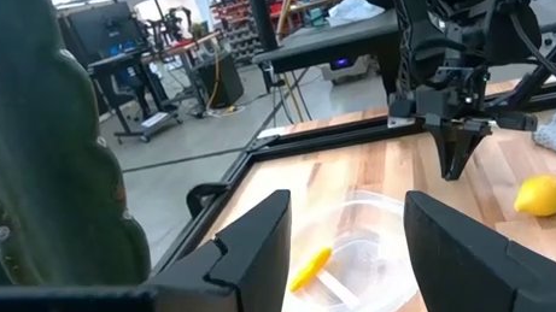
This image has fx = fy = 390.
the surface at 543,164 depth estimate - 48.4 cm
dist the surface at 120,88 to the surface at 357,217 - 423.4 cm
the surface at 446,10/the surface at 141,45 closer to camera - the surface at 446,10
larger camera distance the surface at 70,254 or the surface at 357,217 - the surface at 357,217
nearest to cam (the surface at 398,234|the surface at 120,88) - the surface at 398,234
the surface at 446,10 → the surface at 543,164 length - 24.2 cm
